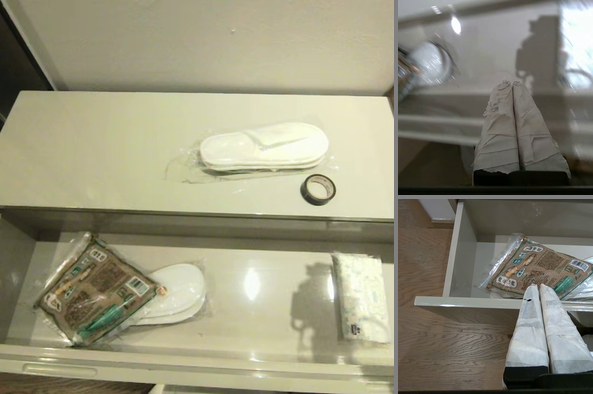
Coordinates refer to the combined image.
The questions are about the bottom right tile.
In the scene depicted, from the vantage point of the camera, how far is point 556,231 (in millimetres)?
565

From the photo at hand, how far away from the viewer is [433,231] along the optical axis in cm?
121.7

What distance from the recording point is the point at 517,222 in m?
0.549

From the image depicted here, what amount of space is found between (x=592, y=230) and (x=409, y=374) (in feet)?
3.456

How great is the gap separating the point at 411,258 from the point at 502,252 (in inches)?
30.62

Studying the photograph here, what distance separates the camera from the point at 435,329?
100.9cm

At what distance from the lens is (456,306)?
0.342 m

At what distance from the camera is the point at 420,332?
3.340ft

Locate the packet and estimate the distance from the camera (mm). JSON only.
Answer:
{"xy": [536, 269], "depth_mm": 497}

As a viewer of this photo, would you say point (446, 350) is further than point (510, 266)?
Yes

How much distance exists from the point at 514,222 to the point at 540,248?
0.112 meters

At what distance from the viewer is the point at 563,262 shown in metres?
0.491

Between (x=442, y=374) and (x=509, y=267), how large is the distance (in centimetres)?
68.5

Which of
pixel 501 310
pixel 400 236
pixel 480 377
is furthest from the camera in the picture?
pixel 400 236

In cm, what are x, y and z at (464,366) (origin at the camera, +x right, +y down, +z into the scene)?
(-15.1, 35.2, 92.6)

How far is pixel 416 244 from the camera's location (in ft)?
3.939

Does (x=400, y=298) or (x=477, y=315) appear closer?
(x=477, y=315)

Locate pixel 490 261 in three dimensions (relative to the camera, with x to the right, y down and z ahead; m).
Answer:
(-0.013, -0.116, 0.606)
